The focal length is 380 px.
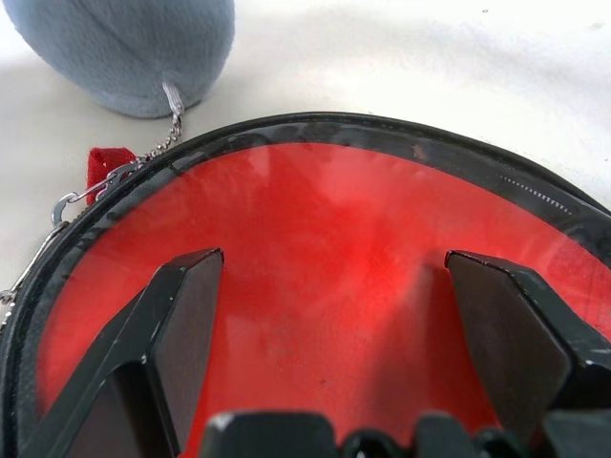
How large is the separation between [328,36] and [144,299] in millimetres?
143

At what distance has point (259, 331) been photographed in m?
0.100

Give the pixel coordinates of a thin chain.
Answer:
(143,157)

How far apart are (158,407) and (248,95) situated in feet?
0.394

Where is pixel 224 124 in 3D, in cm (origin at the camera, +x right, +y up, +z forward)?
(-3.0, 4.0, 14.4)

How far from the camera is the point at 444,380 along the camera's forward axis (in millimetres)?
91

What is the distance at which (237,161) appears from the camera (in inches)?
4.92

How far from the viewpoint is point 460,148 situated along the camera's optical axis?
126 mm

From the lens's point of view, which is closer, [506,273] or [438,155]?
[506,273]

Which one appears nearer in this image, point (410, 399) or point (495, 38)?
point (410, 399)

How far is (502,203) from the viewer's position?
114 mm

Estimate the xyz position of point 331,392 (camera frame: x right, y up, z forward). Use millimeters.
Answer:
(7, -40, 92)

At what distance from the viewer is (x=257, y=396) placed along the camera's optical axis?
0.093 metres

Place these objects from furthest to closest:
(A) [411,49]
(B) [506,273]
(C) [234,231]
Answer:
(A) [411,49]
(C) [234,231]
(B) [506,273]

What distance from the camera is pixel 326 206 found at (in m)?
0.118

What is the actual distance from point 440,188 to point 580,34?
112mm

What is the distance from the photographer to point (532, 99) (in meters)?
0.145

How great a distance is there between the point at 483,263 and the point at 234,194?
0.075 metres
